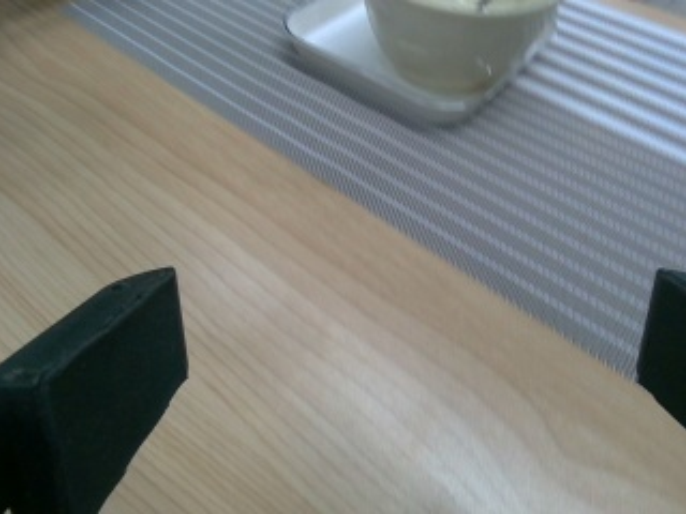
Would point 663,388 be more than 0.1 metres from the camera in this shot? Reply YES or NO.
NO
